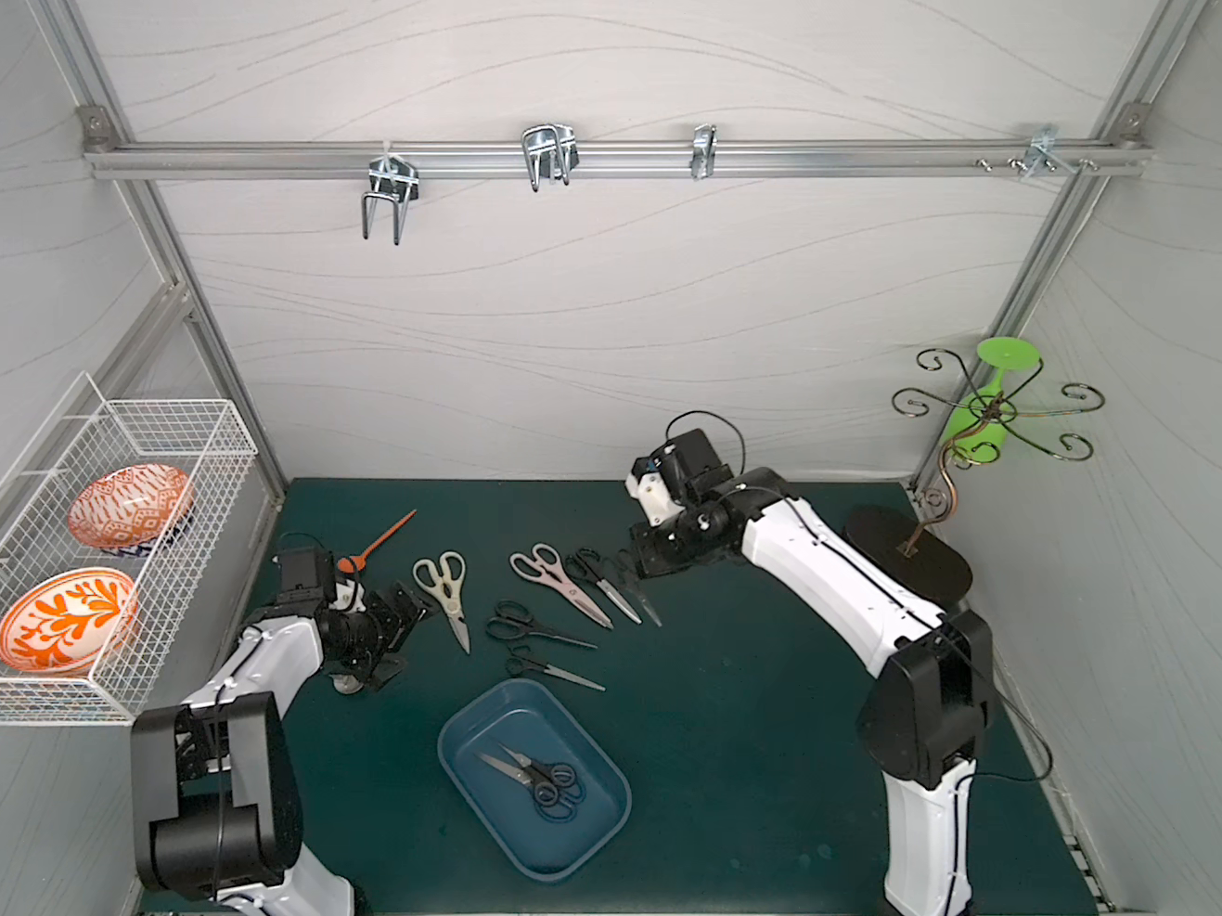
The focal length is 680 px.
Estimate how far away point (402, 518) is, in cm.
117.6
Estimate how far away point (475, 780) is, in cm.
89.0
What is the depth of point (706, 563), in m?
0.781
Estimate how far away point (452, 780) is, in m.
0.830
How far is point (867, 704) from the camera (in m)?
0.556
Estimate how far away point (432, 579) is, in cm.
109.4
